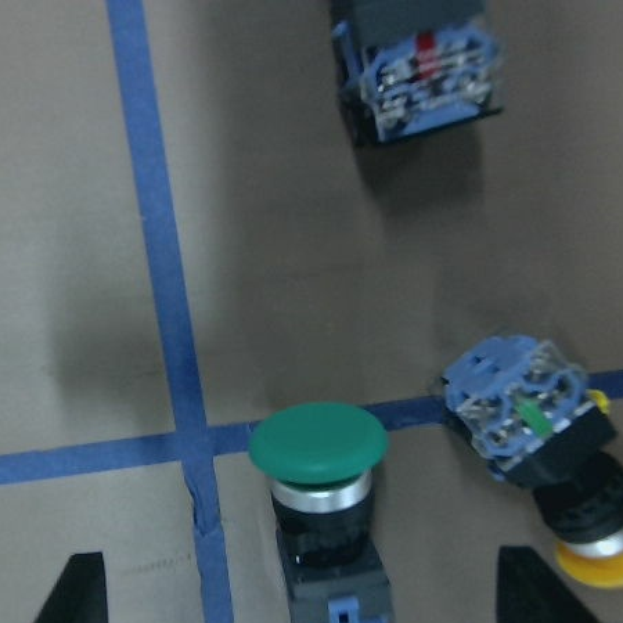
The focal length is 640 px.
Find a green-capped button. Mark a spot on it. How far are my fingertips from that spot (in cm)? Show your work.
Where the fingertips would meet: at (295, 565), depth ≈ 16.0 cm
Green-capped button: at (312, 443), depth ≈ 17.6 cm
Forward = object depth - fingertip depth = 17.6 - 16.0 = 1.6 cm
Right of the fingertips ≈ 0.6 cm
Down from the fingertips ≈ -2.8 cm
Distance = √(forward² + right² + down²) = √(1.6² + 0.6² + (-2.8)²) = 3.3 cm
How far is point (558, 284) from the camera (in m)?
0.20
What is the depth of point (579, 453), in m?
0.18
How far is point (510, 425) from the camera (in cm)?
18.1
